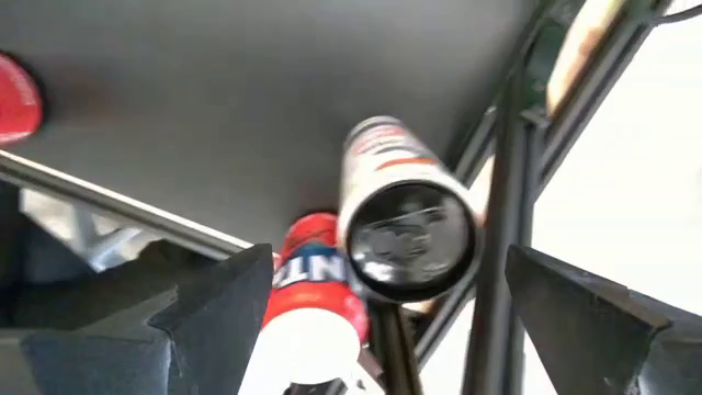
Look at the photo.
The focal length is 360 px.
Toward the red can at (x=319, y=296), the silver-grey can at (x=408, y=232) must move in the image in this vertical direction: down.
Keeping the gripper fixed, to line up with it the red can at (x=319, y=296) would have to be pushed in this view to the right.
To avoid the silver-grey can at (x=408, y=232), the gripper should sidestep left.
